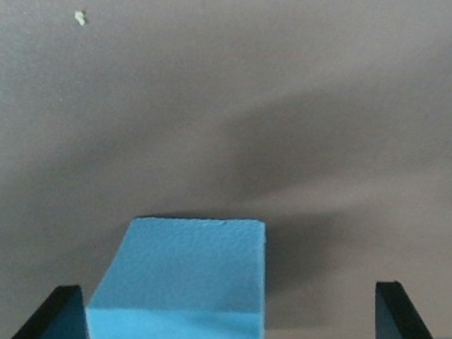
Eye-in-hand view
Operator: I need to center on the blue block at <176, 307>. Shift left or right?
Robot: Left.
